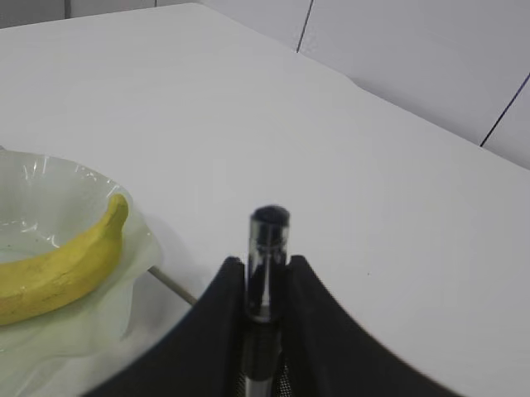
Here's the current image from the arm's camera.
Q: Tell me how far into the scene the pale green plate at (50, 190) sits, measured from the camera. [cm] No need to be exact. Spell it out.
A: thirty-five centimetres
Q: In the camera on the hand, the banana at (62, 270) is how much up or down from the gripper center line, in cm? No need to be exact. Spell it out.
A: down: ten centimetres
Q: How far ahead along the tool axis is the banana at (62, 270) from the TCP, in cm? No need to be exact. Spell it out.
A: fourteen centimetres
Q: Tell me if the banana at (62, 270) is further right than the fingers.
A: no
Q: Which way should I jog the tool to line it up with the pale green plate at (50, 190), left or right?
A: left
